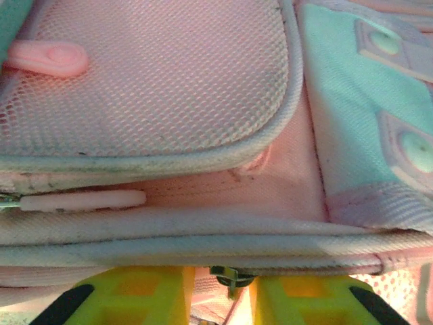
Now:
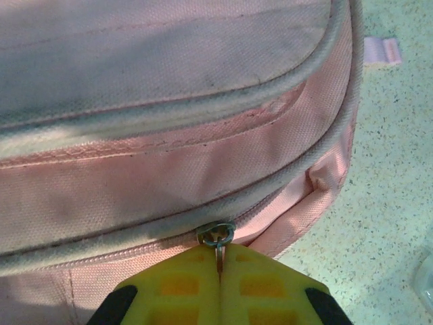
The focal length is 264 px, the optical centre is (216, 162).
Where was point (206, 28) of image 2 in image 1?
out of view
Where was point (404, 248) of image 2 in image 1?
out of view
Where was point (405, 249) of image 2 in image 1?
out of view
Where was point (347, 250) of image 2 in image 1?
out of view
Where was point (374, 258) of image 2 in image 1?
out of view
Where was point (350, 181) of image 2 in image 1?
out of view
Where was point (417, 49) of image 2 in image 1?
out of view
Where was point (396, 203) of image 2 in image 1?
out of view
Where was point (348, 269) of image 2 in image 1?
out of view
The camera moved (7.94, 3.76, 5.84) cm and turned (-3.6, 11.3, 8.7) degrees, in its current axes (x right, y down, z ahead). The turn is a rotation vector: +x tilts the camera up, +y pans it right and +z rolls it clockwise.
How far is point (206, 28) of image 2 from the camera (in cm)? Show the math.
Same point in image 1: out of view, so can't triangulate
Depth by eye ≈ 7.7 cm
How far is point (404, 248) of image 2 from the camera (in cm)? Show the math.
Same point in image 1: out of view, so can't triangulate
Depth by eye ≈ 23.6 cm
